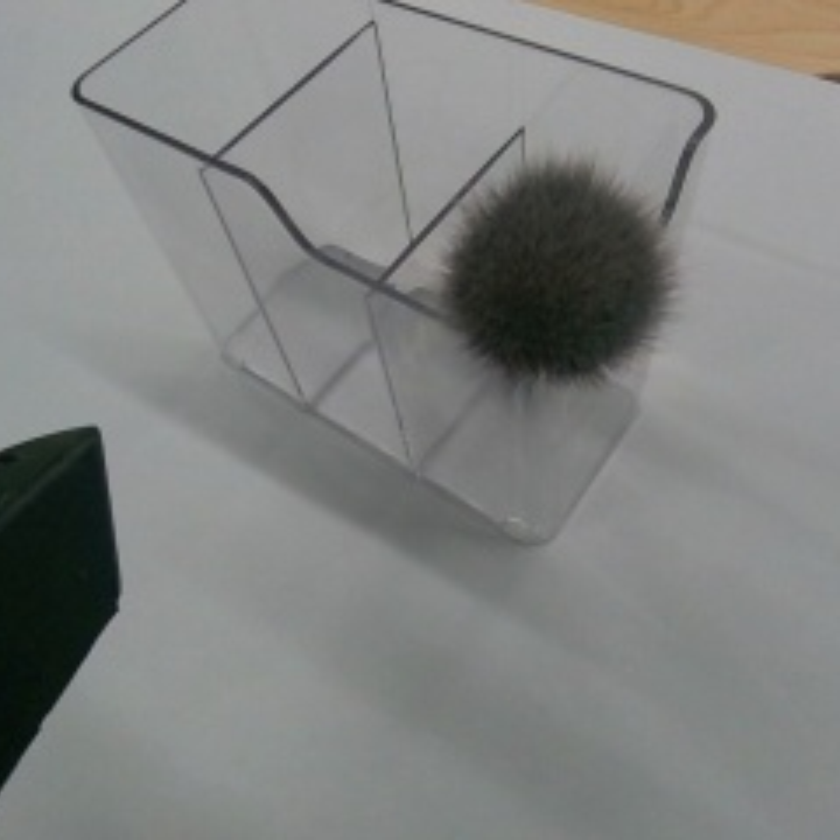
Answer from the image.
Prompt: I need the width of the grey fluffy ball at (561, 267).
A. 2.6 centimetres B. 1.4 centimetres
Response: A

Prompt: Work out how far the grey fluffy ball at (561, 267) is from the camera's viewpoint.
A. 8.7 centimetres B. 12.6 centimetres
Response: A

